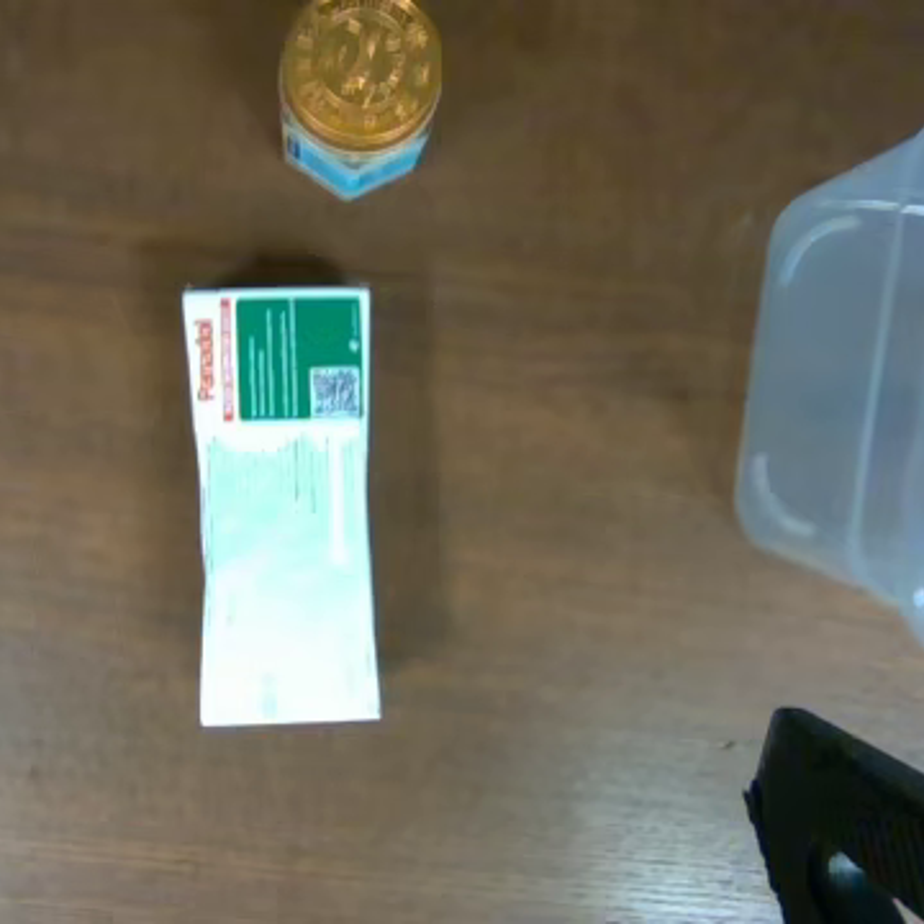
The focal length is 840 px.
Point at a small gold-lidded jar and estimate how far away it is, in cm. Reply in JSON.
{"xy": [363, 62], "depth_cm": 20.1}
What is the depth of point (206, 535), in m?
0.228
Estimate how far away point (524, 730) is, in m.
0.267
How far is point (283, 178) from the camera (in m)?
0.251
